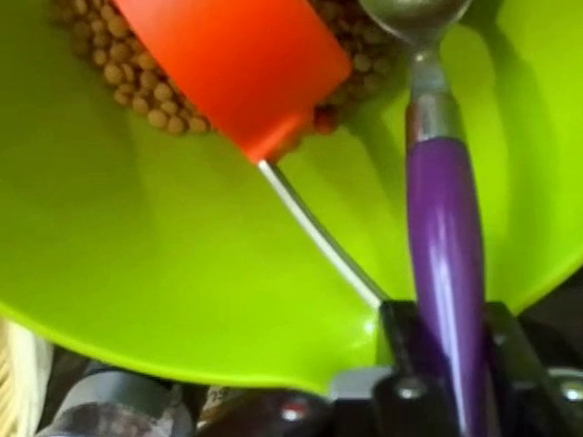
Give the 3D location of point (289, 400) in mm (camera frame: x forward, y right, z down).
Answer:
(118, 0, 27)

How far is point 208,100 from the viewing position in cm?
18.3

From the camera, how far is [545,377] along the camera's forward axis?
0.131 metres

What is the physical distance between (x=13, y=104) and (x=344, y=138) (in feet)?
0.293

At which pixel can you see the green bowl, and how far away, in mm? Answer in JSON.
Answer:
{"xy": [37, 239], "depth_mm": 206}

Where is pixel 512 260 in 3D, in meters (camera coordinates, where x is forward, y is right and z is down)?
(0.175, 0.048, 0.009)

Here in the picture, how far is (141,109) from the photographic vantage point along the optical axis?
238 millimetres

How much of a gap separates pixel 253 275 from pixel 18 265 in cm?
5.9

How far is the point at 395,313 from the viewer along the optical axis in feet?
0.525

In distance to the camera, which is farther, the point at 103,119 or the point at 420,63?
the point at 103,119

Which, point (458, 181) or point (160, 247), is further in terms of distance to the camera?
point (160, 247)

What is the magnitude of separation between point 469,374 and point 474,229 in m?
0.032

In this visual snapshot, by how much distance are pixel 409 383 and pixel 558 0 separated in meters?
0.103

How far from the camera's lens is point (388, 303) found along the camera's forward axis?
167 mm

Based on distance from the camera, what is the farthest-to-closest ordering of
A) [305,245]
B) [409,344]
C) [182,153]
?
[182,153] > [305,245] > [409,344]

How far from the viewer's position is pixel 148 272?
21.4 cm

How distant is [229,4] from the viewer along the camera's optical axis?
0.575 feet

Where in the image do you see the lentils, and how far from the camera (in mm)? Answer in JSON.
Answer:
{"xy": [124, 62], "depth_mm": 234}

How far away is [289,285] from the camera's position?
0.211m
